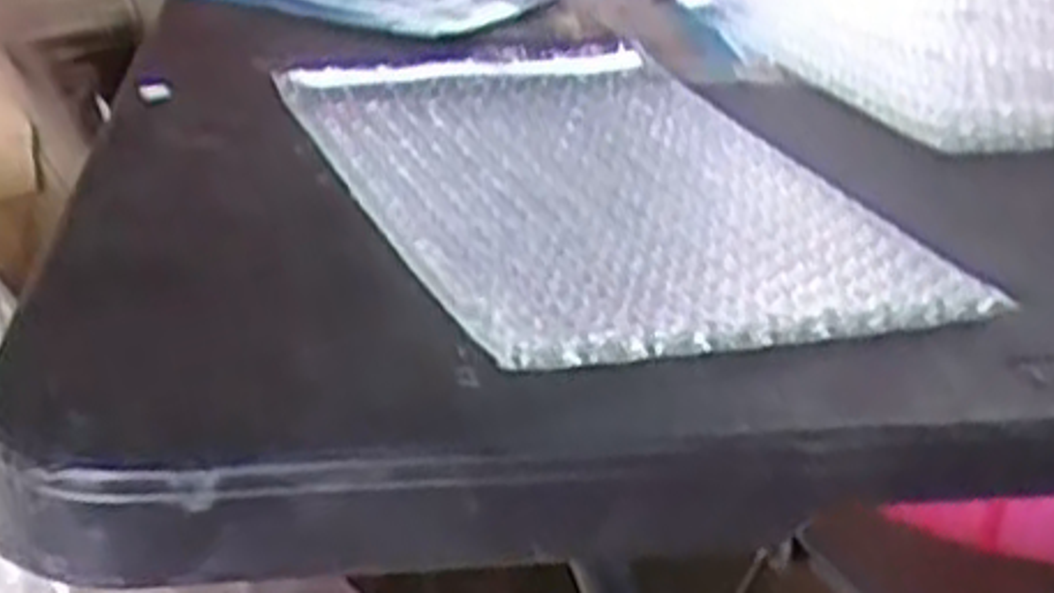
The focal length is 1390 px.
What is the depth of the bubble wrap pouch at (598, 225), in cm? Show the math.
Edges: (273, 74), (1013, 308)
True span ≈ 31.6 cm
Span in pixels = sqrt((1013 - 273)^2 + (308 - 74)^2) = 776 px
Depth = focal length * true span / span in pixels = 1390 * 31.6 / 776 = 56.6 cm
